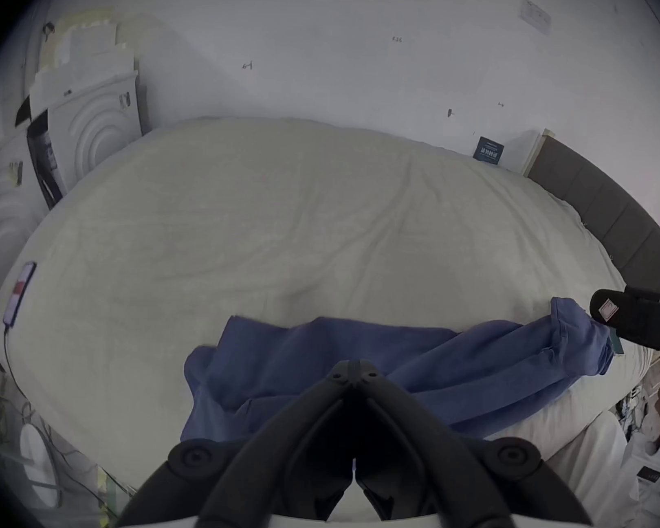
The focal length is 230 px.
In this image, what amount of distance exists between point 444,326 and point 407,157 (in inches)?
24.23

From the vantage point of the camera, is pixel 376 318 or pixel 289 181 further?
pixel 289 181

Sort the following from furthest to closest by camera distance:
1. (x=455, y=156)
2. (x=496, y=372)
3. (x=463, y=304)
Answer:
(x=455, y=156) > (x=463, y=304) > (x=496, y=372)

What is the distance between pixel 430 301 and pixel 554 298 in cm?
29.3

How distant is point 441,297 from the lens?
0.297 metres

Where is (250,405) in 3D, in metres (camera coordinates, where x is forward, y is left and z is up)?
(0.175, 0.073, -0.124)

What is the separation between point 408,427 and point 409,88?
3.938ft

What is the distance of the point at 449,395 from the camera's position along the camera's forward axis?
7.46 inches

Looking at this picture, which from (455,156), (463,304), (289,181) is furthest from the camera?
(455,156)

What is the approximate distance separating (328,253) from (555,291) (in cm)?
48.3

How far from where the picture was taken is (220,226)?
1.133 feet

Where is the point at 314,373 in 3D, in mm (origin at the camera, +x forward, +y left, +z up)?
(209, 16, -106)

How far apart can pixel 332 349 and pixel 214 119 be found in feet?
3.587

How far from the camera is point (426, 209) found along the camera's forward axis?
1.480 feet

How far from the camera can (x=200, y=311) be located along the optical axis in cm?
24.5

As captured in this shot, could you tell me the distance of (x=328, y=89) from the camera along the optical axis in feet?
2.808

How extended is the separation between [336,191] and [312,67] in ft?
2.642

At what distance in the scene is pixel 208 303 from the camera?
0.253 metres

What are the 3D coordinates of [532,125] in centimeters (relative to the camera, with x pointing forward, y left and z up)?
(80.3, -111.2, 80.2)

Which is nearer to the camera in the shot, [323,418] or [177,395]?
[323,418]

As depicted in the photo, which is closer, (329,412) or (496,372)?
(329,412)

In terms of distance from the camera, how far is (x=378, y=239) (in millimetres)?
361

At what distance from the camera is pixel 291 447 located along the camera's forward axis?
5.2cm
